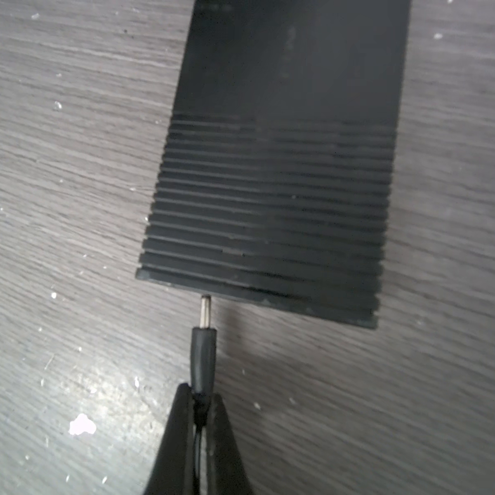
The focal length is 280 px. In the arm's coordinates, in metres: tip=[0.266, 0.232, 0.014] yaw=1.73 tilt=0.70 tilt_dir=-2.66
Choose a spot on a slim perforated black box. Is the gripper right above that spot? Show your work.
Slim perforated black box: pixel (267, 219)
Going straight down, the gripper lands at: (212, 403)
Offset right in the image ≈ 0.023 m
Offset up in the image ≈ 0.055 m
Image right, in the arm's axes = (cos(yaw), sin(yaw)) = (cos(1.73), sin(1.73)) = (-0.159, 0.987)
Image up, in the arm's axes = (-sin(yaw), cos(yaw)) = (-0.987, -0.159)
Move = offset right × image right + offset up × image up = 0.023 × (-0.159, 0.987) + 0.055 × (-0.987, -0.159) = (-0.058, 0.014) m
New position = tip + move = (0.266, 0.232) + (-0.058, 0.014) = (0.208, 0.246) m
Distance to move = √((-0.058)² + 0.014²) = 0.060 m
Lined up (within 0.02 m)? 0.060 ≥ 0.02, so no
